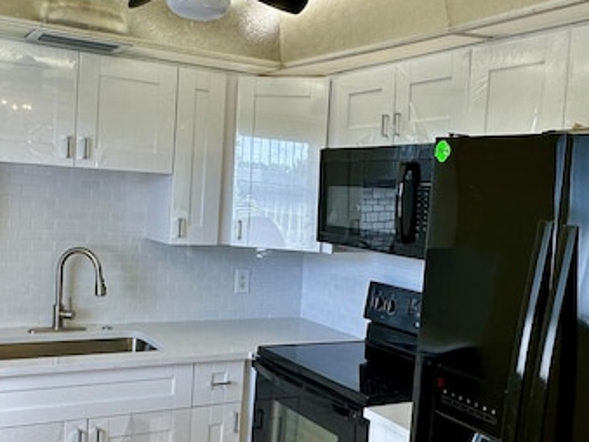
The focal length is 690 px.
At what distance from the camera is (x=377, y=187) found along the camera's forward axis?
2.65 meters

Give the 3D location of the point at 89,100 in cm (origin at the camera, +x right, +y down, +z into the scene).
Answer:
(-88, -51, 296)

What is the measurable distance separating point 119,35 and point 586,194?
6.63 feet

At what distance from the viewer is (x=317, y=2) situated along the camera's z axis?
9.69ft

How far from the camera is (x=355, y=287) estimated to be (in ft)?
11.4

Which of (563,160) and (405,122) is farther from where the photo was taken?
(405,122)

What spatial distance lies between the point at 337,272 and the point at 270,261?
0.40 meters

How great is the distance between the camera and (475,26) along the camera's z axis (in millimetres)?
2268

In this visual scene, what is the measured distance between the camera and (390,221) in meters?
2.60

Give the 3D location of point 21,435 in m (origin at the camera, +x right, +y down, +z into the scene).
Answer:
(-1.02, 0.80, 2.56)

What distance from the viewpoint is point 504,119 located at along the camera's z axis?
2320 mm

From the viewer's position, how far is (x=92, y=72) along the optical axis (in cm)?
296

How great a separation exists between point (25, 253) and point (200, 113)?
3.36 feet

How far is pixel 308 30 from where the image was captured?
3.03 metres

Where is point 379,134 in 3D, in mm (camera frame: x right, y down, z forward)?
(352, -355, 2878)

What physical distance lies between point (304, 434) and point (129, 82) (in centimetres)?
167

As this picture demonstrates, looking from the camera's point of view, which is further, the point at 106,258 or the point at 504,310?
the point at 106,258

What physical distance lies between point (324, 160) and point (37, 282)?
4.69ft

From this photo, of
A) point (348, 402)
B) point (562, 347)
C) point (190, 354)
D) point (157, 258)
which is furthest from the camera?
point (157, 258)

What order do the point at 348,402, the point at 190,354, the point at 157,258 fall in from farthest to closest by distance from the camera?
the point at 157,258
the point at 190,354
the point at 348,402

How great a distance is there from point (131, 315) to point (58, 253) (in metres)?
0.47

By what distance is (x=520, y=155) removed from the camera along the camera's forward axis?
1.53 metres

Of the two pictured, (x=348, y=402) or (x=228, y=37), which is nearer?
(x=348, y=402)
